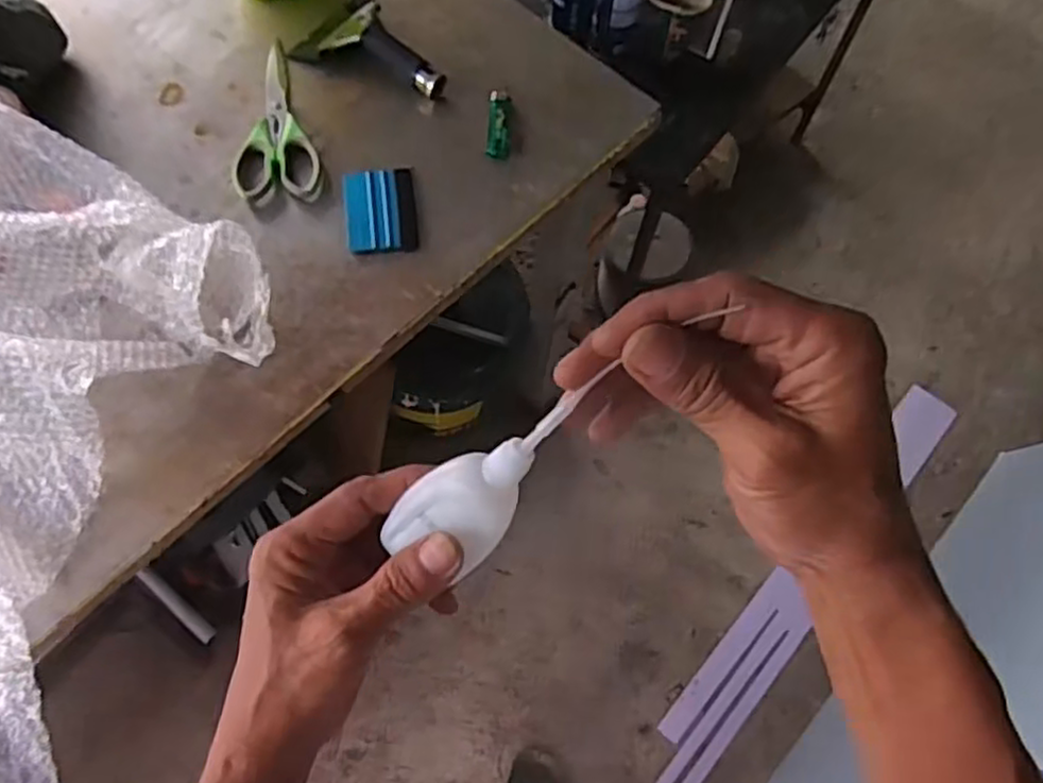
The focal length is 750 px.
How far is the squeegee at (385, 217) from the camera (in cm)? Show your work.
Edges: (380, 170), (380, 254)
Actual size across the view ≈ 8.8 cm
Apparent size = 254 − 170 = 84 px
Distance = focal length × actual size ÷ apparent size = 750 × 8.8 ÷ 84 = 78.6 cm
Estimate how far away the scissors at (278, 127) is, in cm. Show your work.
Edges: (278, 41), (281, 187)
Actual size across the view ≈ 15.9 cm
Apparent size = √((281 − 278)² + (187 − 41)²) = 146 px
Distance = focal length × actual size ÷ apparent size = 750 × 15.9 ÷ 146 = 81.7 cm
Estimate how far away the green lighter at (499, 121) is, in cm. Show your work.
Edges: (502, 91), (497, 159)
Actual size across the view ≈ 7.5 cm
Apparent size = √((502 − 497)² + (159 − 91)²) = 68 px
Distance = focal length × actual size ÷ apparent size = 750 × 7.5 ÷ 68 = 82.7 cm
